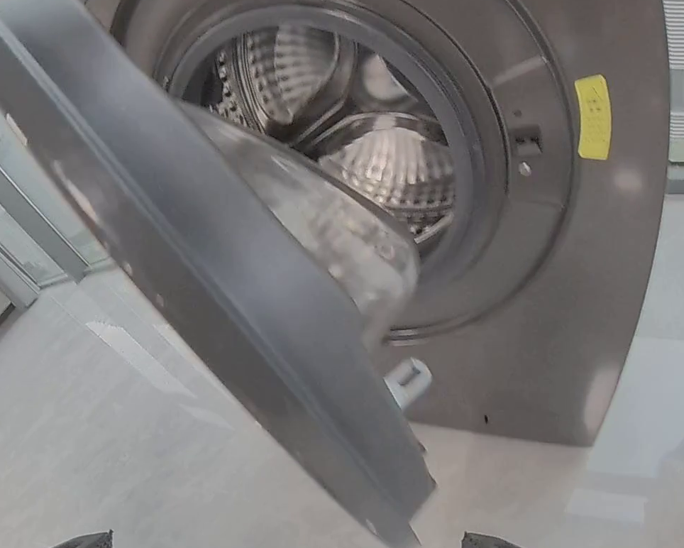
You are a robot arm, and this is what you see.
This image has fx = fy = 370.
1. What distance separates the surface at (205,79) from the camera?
Approx. 0.331 m
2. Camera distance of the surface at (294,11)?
Approx. 0.240 m
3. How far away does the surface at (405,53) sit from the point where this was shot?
Approx. 0.241 m
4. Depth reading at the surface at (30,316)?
Approx. 2.352 m
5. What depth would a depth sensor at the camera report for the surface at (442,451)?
Approx. 0.557 m
